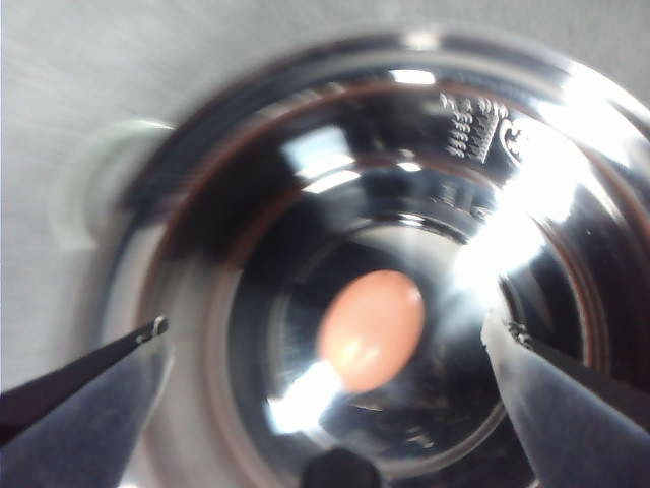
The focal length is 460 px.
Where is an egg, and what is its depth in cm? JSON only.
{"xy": [371, 325], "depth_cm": 20.3}
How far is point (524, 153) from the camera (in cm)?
19.0
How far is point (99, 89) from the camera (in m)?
0.38
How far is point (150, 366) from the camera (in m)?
0.11
